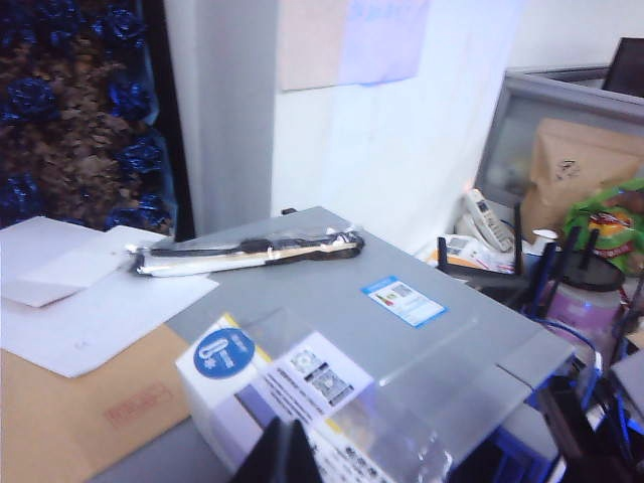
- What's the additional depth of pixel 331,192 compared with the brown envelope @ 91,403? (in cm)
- 45.8 centimetres.
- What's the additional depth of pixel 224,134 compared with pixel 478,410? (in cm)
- 38.3 centimetres.
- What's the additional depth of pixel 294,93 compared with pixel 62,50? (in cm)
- 10.3 centimetres.
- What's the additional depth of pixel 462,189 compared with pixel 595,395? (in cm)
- 37.8 centimetres.
